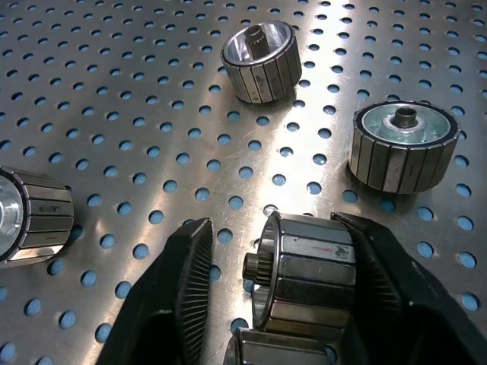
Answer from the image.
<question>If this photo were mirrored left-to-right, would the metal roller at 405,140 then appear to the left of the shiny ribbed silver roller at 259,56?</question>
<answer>yes</answer>
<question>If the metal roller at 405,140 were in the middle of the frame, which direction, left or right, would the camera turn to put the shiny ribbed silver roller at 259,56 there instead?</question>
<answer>left</answer>
